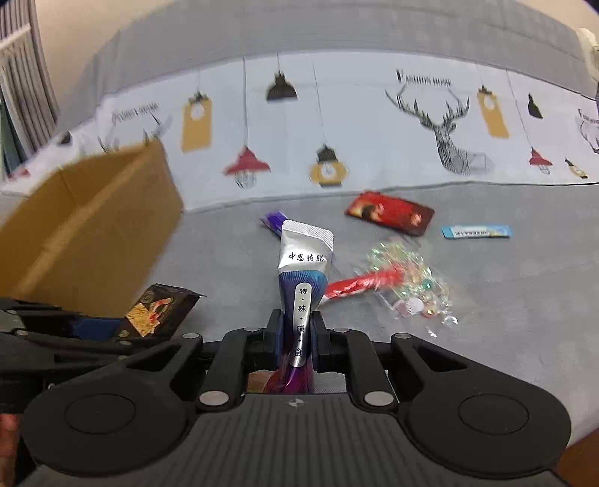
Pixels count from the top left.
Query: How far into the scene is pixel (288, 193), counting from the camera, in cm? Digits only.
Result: 43.1
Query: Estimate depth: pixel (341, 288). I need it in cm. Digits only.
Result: 26.7
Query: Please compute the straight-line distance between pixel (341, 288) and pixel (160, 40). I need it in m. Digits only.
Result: 0.680
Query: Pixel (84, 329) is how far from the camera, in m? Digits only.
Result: 0.142
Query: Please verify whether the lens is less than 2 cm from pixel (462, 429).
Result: No.
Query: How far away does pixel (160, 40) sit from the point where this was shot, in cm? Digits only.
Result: 45.7
